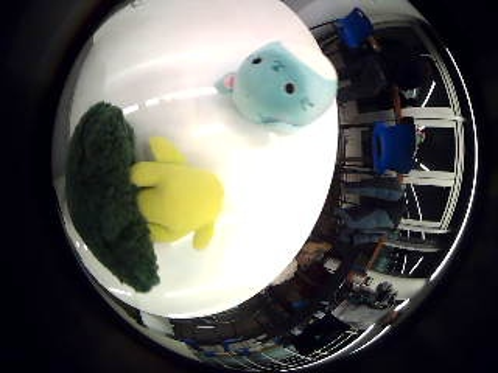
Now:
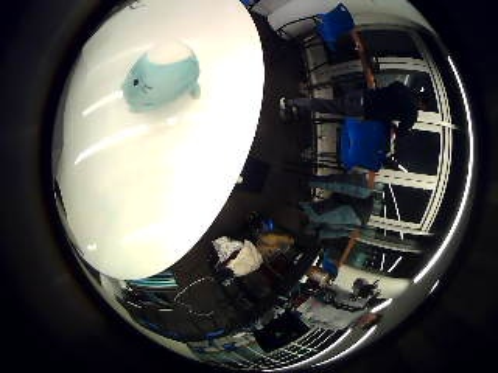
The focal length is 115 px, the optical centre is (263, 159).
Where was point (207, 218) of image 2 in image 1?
[303, 239]
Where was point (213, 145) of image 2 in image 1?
[315, 167]
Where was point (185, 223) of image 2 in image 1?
[285, 249]
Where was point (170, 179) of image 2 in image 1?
[281, 209]
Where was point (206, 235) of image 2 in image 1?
hidden
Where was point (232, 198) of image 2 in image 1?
hidden
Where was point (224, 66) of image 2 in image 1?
hidden
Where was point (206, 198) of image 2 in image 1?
[306, 220]
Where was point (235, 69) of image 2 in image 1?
hidden
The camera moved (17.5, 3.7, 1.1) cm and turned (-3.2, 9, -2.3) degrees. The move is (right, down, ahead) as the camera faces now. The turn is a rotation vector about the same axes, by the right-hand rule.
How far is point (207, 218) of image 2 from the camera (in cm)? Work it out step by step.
Same point in image 1: (303, 239)
Lens distortion: too large to triangulate
Depth ≈ 23.0 cm
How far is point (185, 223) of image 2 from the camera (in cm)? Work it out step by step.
Same point in image 1: (285, 249)
Lens distortion: too large to triangulate
Depth ≈ 19.8 cm
